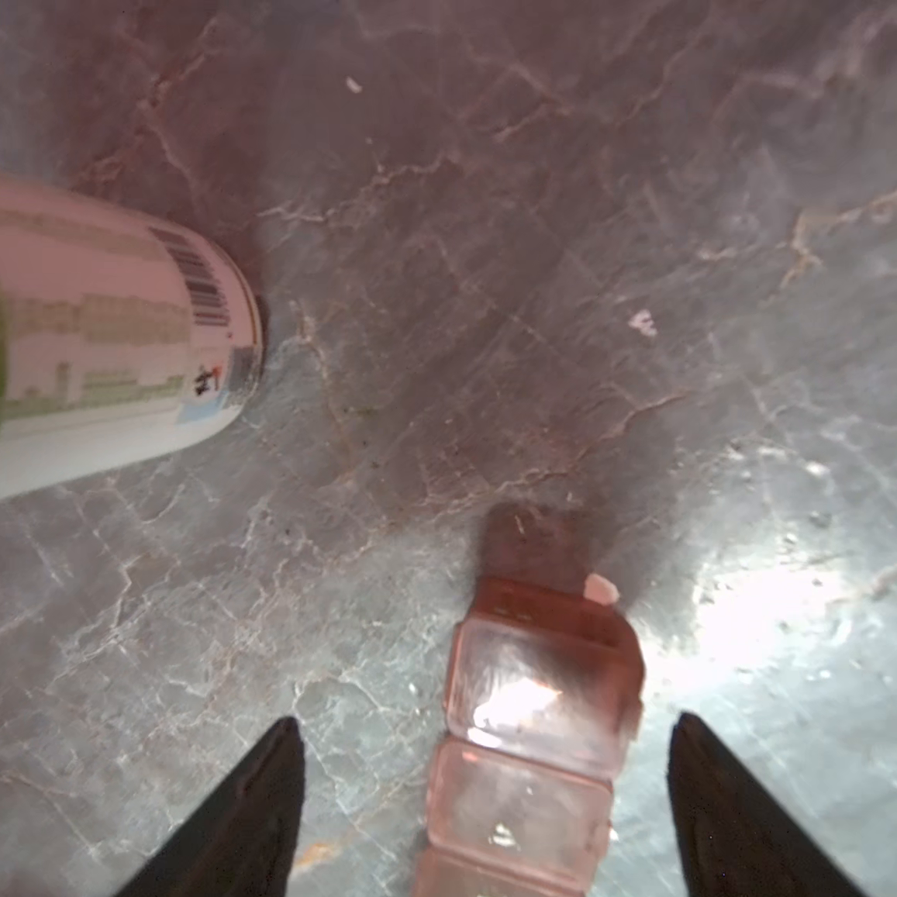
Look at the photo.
From the fingertips, the distance to the containers seen at [533, 726] comes to 18 mm.
